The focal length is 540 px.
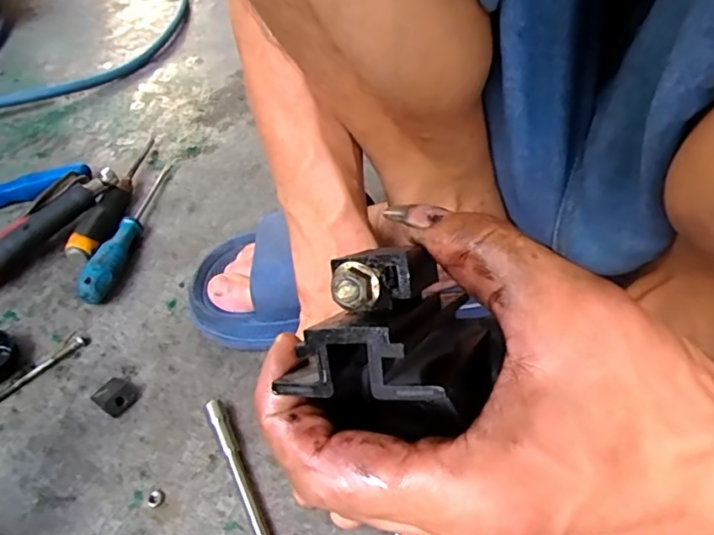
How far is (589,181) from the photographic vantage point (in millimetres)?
290

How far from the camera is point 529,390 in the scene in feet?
0.477

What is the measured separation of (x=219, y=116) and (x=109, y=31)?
1.156ft

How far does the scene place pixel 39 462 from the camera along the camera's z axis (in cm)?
35.5

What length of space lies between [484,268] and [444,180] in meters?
0.196

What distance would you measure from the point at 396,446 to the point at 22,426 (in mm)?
346

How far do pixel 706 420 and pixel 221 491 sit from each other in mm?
289

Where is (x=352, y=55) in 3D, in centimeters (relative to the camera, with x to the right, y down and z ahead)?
(-0.2, -8.8, 22.5)

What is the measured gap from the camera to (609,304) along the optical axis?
0.142 metres

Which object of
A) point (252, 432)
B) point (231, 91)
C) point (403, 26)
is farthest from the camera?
point (231, 91)

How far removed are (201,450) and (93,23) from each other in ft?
2.660

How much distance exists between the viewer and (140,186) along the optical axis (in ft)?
1.841

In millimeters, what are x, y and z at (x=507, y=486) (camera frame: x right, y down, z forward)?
(36, 53, 134)

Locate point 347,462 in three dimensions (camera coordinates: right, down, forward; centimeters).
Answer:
(-0.3, 5.1, 14.2)

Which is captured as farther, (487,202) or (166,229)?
(166,229)

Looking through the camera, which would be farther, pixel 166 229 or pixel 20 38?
pixel 20 38

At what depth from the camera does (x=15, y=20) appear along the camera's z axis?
2.798 ft

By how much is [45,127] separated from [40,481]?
466 millimetres

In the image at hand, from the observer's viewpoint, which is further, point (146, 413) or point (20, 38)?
point (20, 38)

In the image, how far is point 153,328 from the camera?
1.436 ft

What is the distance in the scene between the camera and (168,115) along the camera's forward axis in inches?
26.11

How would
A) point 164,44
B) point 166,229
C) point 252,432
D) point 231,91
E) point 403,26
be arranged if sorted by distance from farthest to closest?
point 164,44
point 231,91
point 166,229
point 252,432
point 403,26

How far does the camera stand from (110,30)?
84.5 centimetres
